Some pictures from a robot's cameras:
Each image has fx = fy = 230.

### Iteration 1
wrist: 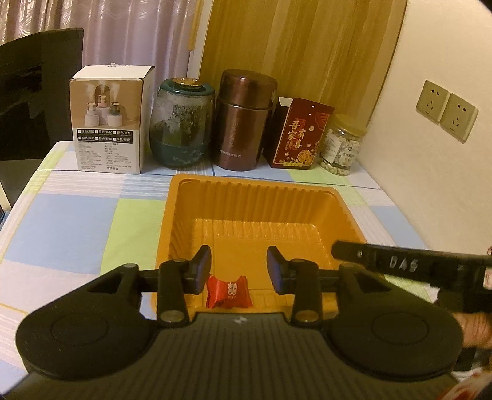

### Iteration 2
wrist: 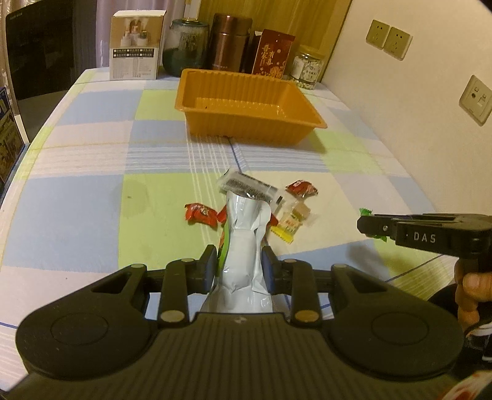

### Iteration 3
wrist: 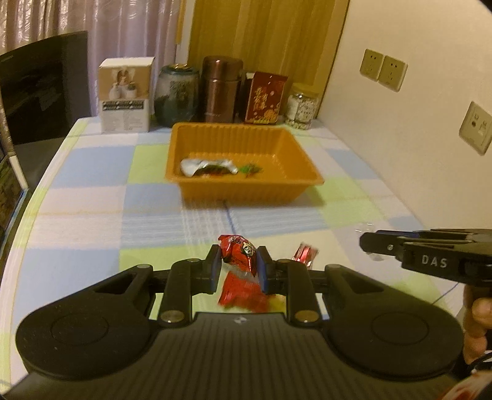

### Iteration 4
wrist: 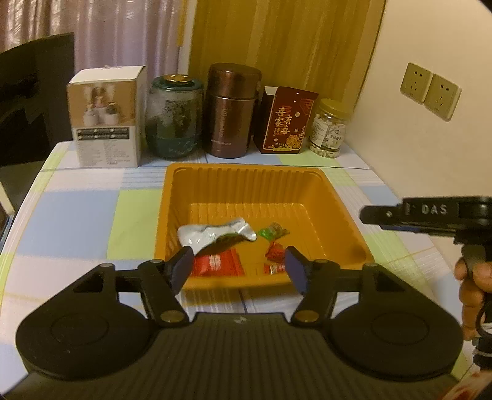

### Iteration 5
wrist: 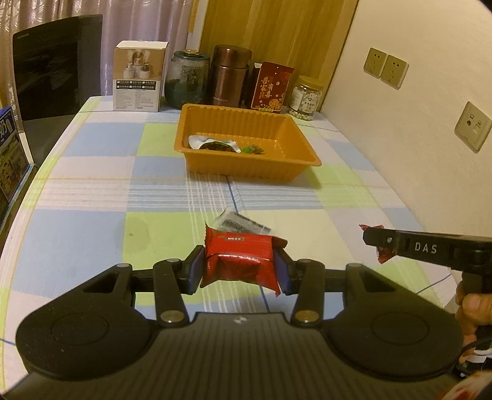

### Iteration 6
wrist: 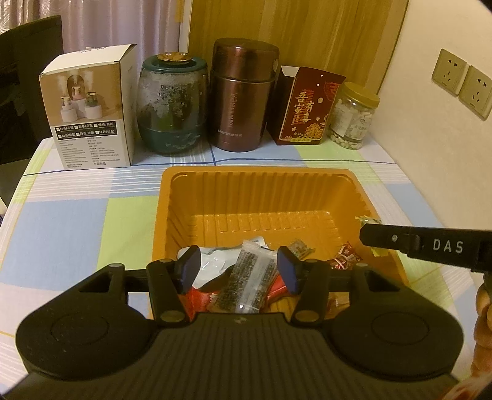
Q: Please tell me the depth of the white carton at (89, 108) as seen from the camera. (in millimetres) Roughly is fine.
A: Approximately 258 millimeters.
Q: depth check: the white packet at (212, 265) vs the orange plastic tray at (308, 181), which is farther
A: It would be the orange plastic tray.
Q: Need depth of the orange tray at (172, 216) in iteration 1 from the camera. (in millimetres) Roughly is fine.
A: 264 millimeters or so.
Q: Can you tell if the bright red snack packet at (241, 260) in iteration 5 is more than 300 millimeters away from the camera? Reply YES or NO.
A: NO
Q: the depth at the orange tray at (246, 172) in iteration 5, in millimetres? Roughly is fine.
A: The depth is 432 millimeters.
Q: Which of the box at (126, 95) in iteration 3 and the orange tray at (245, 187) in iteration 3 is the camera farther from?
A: The box, it's more distant.
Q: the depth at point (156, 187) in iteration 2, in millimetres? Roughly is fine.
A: Roughly 298 millimeters from the viewpoint.
